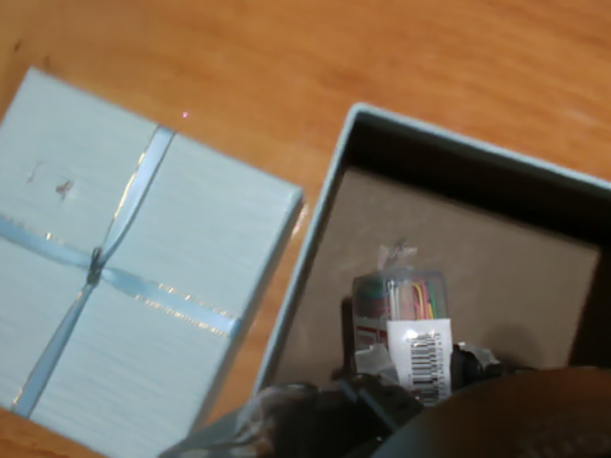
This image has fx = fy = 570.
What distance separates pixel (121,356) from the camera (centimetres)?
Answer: 27.4 centimetres
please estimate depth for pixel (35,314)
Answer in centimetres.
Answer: 27.8 centimetres
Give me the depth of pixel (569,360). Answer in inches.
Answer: 11.6 inches
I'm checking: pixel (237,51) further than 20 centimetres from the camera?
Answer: Yes
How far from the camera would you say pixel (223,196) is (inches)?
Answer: 11.1 inches
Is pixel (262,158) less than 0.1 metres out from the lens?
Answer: No
